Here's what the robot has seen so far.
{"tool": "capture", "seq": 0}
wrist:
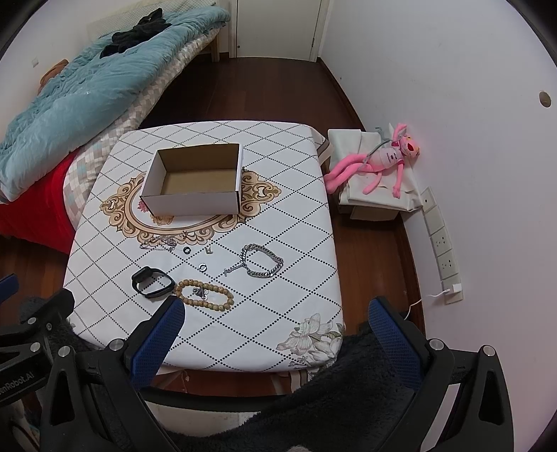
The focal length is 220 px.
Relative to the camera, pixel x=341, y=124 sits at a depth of 130.3 cm.
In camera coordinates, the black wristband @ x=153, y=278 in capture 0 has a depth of 32.4 cm.
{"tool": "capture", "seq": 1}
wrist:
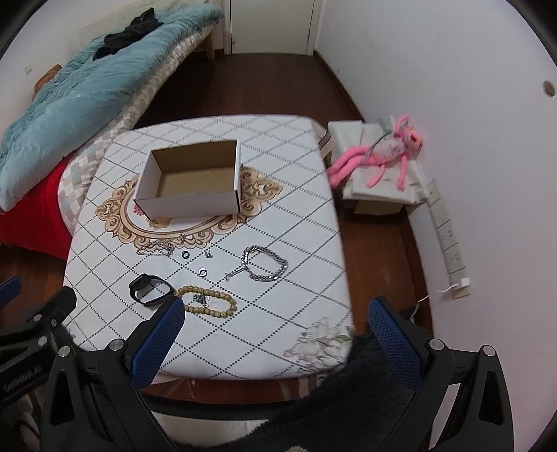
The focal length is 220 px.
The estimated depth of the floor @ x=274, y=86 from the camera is 138.6 cm.
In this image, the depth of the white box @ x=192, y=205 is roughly 33.6 cm.
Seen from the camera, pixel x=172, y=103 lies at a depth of 124.2 cm.
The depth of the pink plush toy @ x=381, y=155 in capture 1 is 77.8 cm.
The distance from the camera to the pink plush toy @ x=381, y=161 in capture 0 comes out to 80.1 cm.
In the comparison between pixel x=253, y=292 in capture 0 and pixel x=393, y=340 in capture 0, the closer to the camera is pixel x=393, y=340 in capture 0.
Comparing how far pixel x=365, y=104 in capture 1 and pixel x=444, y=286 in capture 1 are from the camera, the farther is pixel x=365, y=104 in capture 1.
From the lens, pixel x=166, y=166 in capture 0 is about 41.5 cm away.
